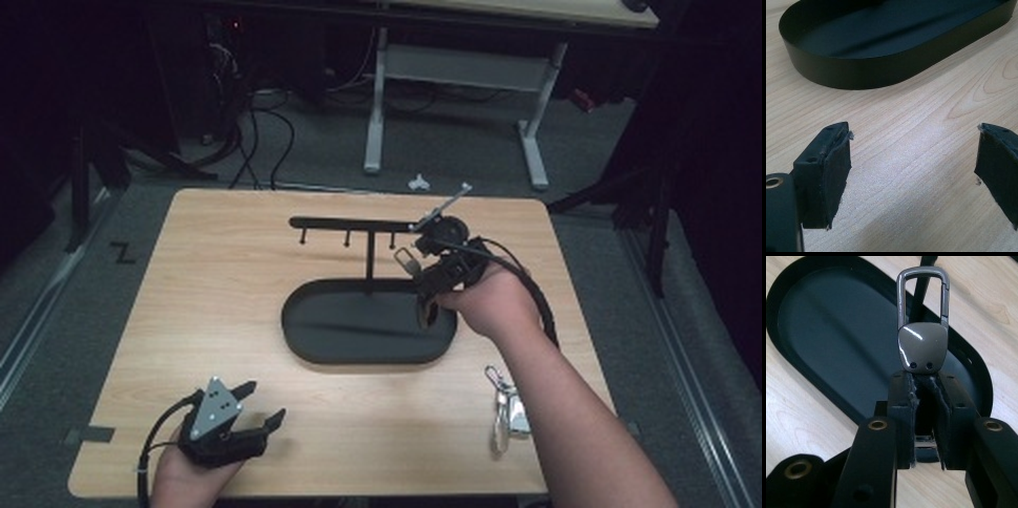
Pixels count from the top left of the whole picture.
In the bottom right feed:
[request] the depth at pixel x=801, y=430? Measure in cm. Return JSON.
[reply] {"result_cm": 27.2}
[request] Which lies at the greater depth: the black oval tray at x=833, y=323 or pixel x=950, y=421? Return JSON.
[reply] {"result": "black oval tray at x=833, y=323"}
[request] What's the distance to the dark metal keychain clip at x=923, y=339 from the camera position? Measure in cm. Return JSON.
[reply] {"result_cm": 9.5}
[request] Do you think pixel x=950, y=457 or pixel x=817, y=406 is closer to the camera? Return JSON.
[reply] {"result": "pixel x=950, y=457"}
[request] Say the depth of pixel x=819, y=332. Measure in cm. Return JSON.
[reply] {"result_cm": 29.0}
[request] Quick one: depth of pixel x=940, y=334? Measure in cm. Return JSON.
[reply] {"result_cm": 9.5}
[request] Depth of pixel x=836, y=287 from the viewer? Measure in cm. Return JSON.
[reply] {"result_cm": 29.8}
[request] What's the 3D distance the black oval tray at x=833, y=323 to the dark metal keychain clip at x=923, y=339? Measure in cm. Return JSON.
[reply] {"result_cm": 22.1}
